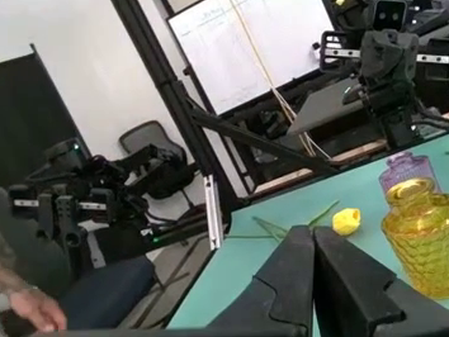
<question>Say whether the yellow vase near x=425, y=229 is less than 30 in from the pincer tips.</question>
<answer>yep</answer>
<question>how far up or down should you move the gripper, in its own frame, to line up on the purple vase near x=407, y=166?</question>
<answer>down: 4.5 in</answer>
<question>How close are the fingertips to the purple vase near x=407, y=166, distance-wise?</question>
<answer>approximately 16.6 in</answer>
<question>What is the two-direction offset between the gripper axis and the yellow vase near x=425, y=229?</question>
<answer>right: 4.6 in; down: 4.6 in</answer>
